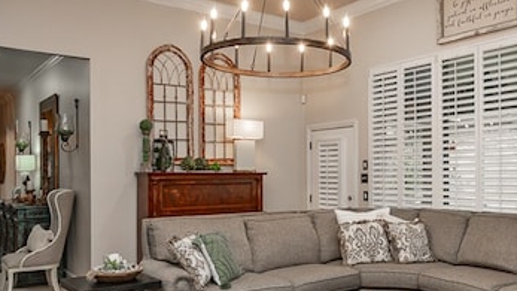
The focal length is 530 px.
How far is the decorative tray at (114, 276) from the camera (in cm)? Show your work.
Edge pixels: (87, 276), (141, 273)
Real span ~ 37.0 cm
Span in pixels = sqrt((141 - 87)**2 + (276 - 273)**2) = 54 px
Depth = focal length * real span / span in pixels = 530 * 37.0 / 54 = 363.1 cm
